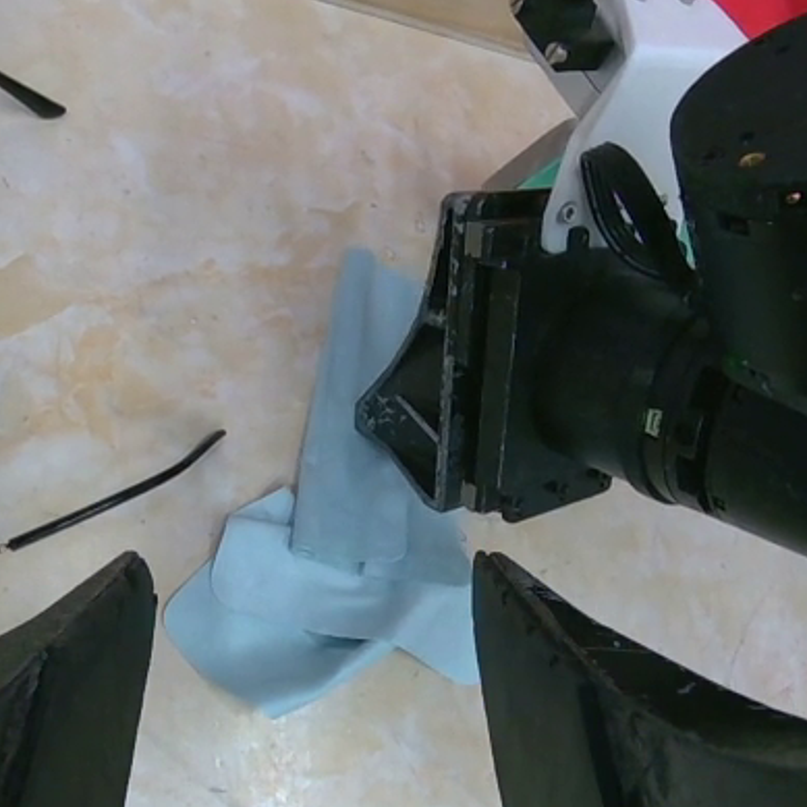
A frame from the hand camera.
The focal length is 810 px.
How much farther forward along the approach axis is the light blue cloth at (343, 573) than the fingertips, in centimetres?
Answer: 9.3
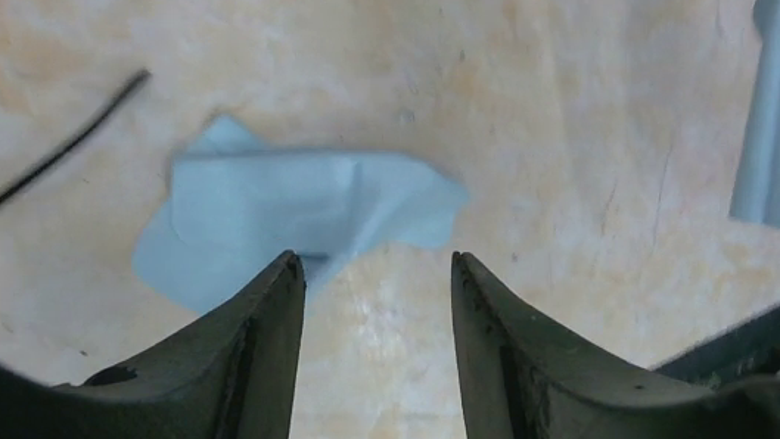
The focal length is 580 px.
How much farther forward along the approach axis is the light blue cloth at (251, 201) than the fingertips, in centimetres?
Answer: 6.5
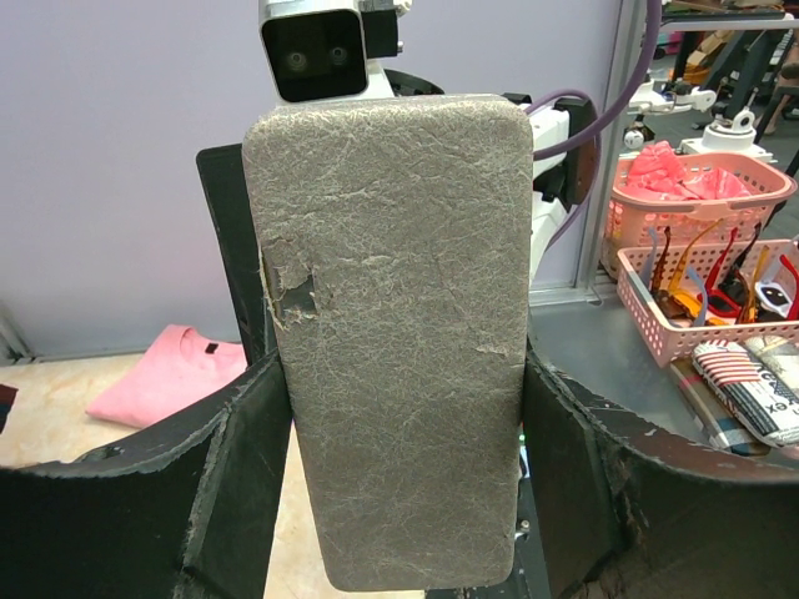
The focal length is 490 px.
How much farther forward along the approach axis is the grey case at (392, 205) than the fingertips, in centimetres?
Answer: 0.5
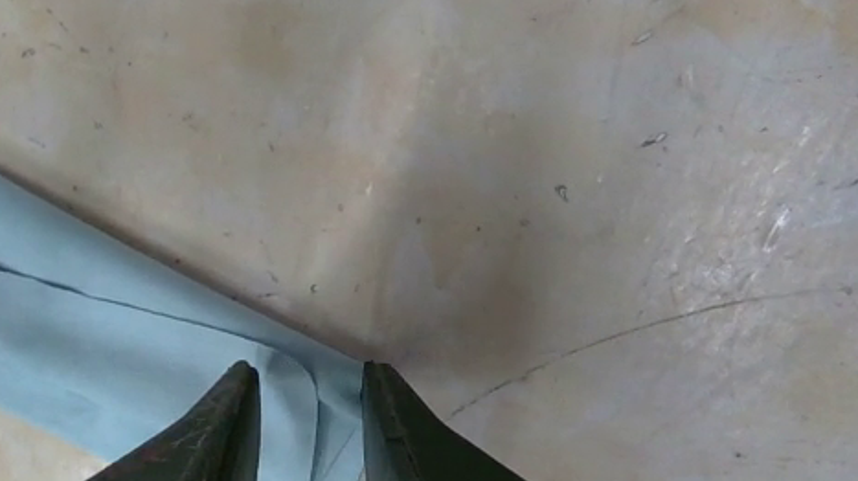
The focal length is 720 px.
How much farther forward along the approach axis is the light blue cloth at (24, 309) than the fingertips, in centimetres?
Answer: 2.6
